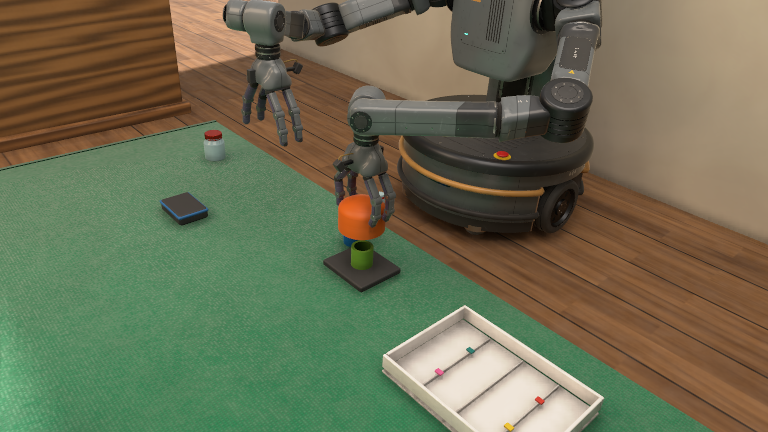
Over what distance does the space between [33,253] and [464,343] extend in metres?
1.139

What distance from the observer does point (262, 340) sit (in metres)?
1.265

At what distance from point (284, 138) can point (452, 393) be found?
2.303ft

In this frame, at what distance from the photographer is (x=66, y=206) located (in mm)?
1712

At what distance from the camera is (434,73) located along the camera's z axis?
2.545 m

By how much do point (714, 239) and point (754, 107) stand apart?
0.404 metres

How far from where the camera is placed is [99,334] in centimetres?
125.5

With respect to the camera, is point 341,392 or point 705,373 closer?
point 341,392

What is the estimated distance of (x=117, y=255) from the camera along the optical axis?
1511mm

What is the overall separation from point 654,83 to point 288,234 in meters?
1.264

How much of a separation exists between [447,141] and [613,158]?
748 millimetres

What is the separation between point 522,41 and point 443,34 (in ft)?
3.306

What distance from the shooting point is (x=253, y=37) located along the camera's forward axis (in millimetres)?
1318

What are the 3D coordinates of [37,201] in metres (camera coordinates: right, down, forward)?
(-1.050, -0.044, 1.728)

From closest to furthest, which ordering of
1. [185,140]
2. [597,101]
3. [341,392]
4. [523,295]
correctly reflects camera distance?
[341,392], [523,295], [597,101], [185,140]

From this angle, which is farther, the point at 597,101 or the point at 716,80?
the point at 597,101

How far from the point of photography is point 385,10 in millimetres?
1673

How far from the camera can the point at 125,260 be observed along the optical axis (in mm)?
1494

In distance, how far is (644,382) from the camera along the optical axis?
1.222 metres

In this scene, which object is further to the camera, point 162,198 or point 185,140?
point 185,140

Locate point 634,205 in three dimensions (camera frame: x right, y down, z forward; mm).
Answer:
(842, -35, 1917)

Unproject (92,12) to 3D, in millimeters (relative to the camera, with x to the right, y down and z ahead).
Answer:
(-1045, -730, 2045)

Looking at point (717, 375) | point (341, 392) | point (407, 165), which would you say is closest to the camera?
point (341, 392)
